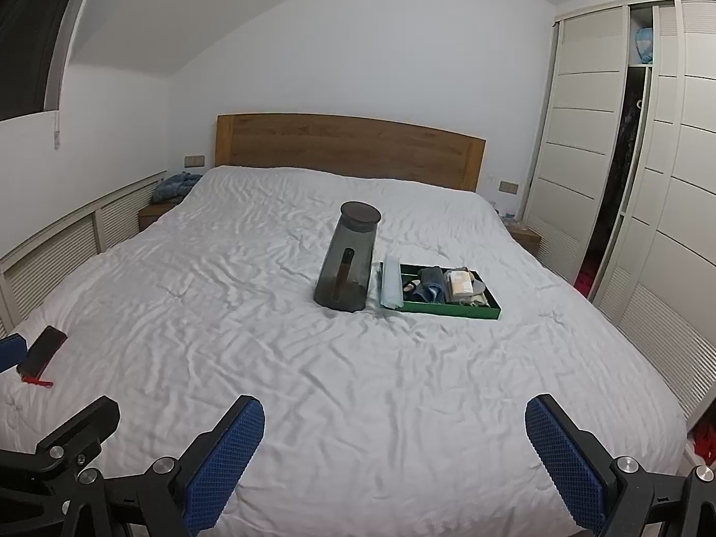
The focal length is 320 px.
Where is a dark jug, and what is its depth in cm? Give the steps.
Location: (342, 286)
Opposite edges: (338, 309), (356, 201)
Size in pixels = √((356 − 338)² + (309 − 201)²) = 109 px
True size ≈ 22.7 cm
Distance = focal length × true size / size in pixels = 320 × 22.7 / 109 = 66.6 cm
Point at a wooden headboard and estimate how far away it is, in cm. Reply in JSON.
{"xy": [344, 146], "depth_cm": 173.7}
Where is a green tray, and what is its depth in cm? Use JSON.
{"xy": [492, 312], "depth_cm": 74.1}
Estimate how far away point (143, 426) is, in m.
0.33
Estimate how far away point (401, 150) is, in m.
1.80
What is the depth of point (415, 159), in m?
1.84
